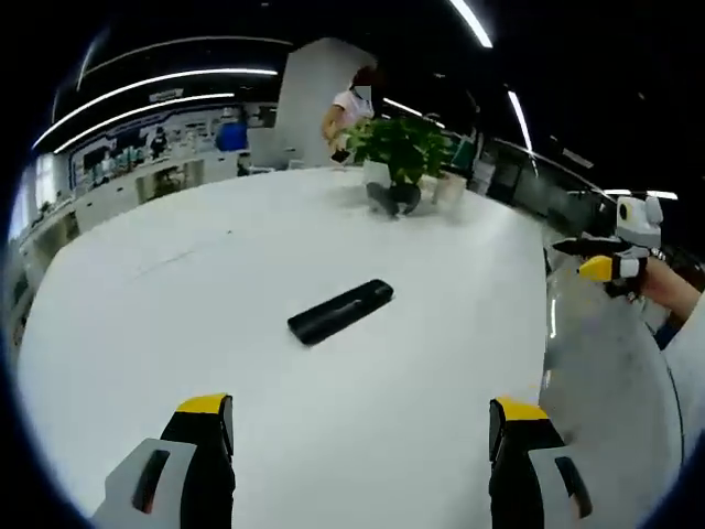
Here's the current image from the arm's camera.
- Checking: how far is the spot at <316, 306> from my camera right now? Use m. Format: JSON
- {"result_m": 0.280}
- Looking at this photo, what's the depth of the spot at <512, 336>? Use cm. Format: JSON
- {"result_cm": 30.3}
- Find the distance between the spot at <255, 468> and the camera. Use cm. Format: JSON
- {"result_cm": 12.9}
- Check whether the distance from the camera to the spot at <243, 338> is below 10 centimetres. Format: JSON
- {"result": false}
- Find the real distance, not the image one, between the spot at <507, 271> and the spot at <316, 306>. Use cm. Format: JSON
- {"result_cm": 44.9}
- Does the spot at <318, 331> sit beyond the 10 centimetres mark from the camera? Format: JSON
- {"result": true}
